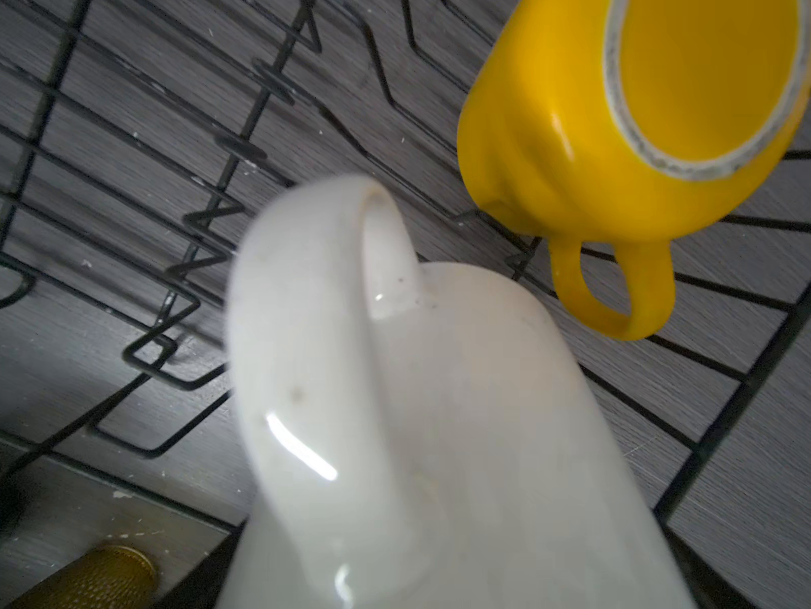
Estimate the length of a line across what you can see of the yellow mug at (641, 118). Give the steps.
Real size: about 7.7 cm
Opposite edges: (506, 23), (749, 194)
Apparent size = sqrt((749 - 506)^2 + (194 - 23)^2) = 297 px
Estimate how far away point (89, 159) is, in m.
0.174
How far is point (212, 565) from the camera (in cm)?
6.6
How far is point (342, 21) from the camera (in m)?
0.173
